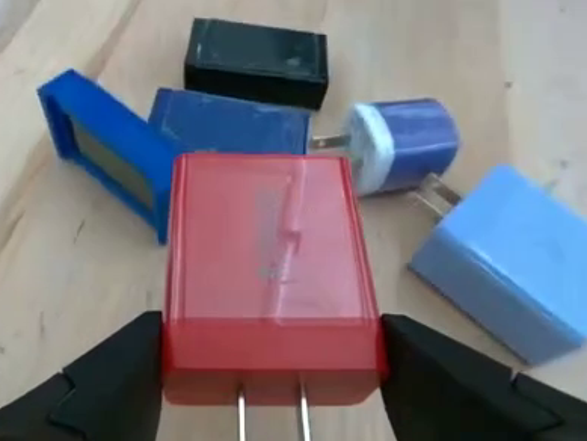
Q1. A rangefinder aimed at the red plug-shaped block at pixel (273, 275) accidentally measured the blue round plug instead. Is the resulting reading for the red plug-shaped block at pixel (273, 275) too low or too high?
A1. too high

Q2. Which direction would be a mistaken instruction for sliding from the red plug-shaped block at pixel (273, 275) over to the blue round plug in this image, left or right?
A2. left

Q3. Which way should the gripper drift, left or right, to bump into the blue round plug?
A3. right

Q4. If the screen darkens row by row starting at the top, which of the red plug-shaped block at pixel (273, 275) or the blue round plug goes dark first?
A4. the blue round plug

Q5. If your eyes travel up the frame, which of the blue round plug or the red plug-shaped block at pixel (273, 275) is the final one they meet?
A5. the blue round plug

Q6. With focus locked on the blue round plug, does the red plug-shaped block at pixel (273, 275) sit behind the focus or in front of the focus?
A6. in front of the focus

